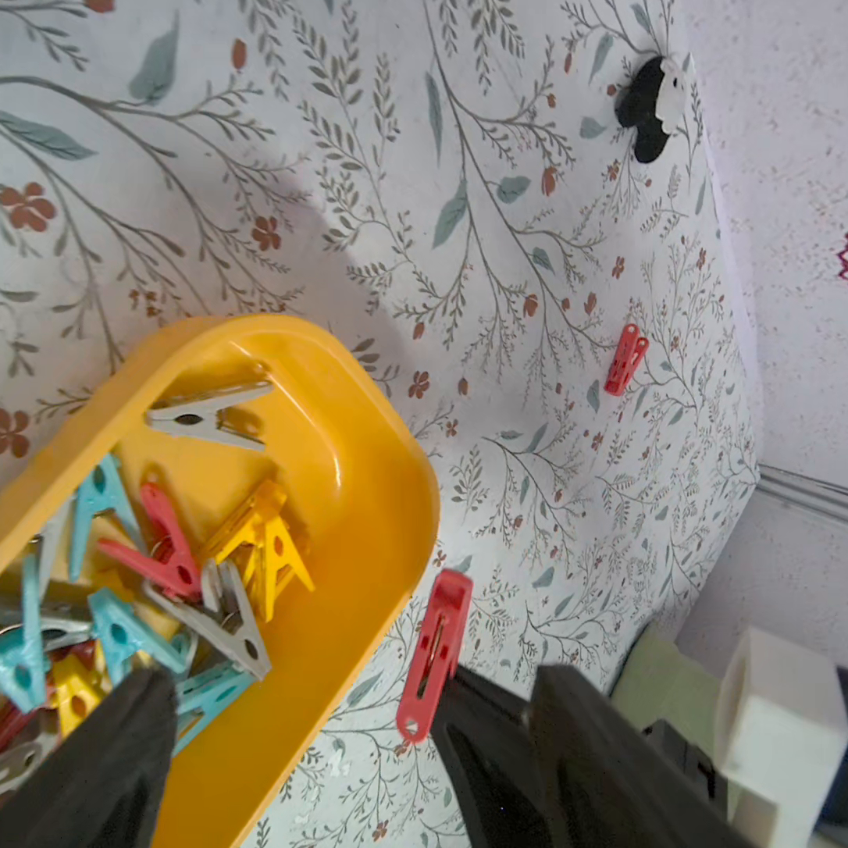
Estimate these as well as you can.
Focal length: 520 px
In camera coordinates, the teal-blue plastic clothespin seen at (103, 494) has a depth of 20.6 cm.
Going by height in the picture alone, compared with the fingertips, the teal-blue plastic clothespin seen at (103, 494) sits higher.
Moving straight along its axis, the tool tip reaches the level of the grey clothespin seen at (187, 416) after 13.3 cm.
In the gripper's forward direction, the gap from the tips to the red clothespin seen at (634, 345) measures 34.8 cm.
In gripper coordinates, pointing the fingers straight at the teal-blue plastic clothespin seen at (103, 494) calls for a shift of 10.2 cm left and 3.6 cm down.
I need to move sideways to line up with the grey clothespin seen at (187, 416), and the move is 7.6 cm left.
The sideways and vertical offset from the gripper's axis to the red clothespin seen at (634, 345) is 22.6 cm right and 7.3 cm down.
